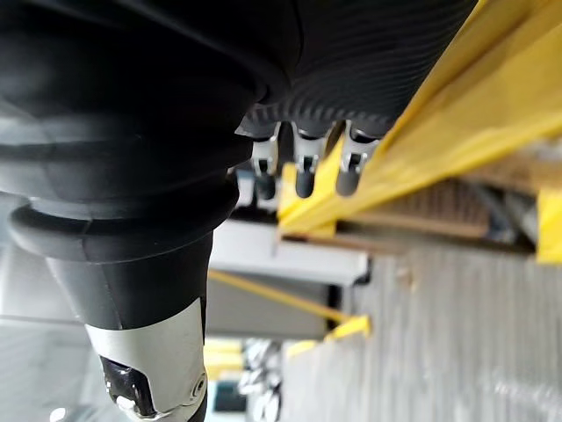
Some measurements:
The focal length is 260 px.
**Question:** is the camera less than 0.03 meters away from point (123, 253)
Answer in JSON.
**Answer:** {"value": false}

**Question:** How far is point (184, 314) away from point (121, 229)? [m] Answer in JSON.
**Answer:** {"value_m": 0.039}

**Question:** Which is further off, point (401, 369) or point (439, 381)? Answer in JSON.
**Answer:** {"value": "point (401, 369)"}

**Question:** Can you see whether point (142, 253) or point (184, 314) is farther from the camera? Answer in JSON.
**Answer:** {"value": "point (184, 314)"}

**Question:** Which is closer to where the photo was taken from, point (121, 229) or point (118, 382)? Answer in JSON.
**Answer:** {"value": "point (121, 229)"}

